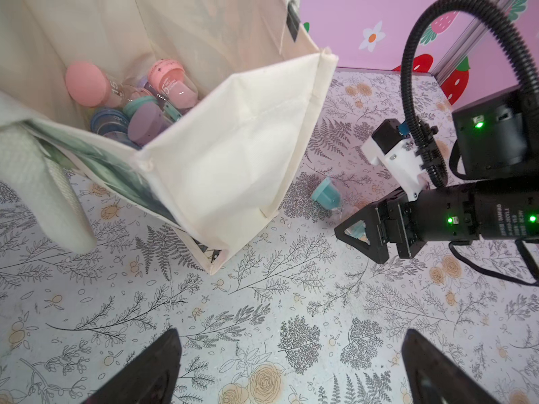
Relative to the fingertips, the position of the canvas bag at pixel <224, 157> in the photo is higher.
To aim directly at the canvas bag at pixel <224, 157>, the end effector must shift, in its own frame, up.
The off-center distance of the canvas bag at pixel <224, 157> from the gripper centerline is 0.043 m to the left.
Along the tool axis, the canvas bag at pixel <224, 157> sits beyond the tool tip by 0.075 m.
